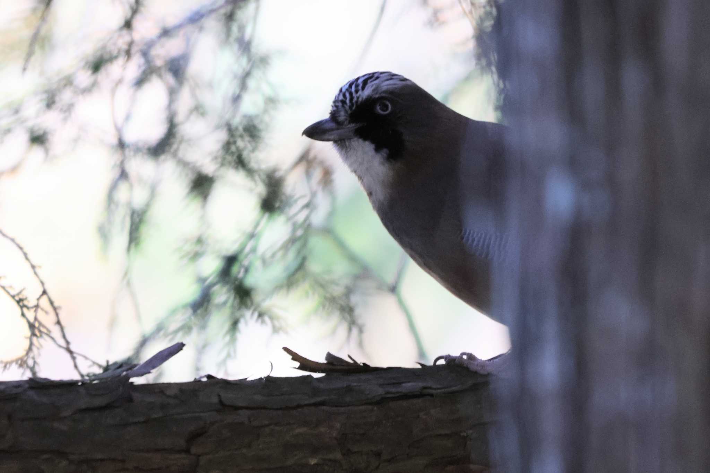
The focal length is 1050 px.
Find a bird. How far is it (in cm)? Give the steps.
Pixel: (428, 182)
Endpoints: (366, 73), (509, 357)
Size in the image = sqrt((509 - 366)**2 + (357 - 73)**2) = 318 px
Actual size ~ 16.0 cm
Distance = focal length * actual size / size in the image = 1050 * 16.0 / 318 = 52.8 cm
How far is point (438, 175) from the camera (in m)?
0.53
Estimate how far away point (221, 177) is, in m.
0.52
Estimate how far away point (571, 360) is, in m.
0.27
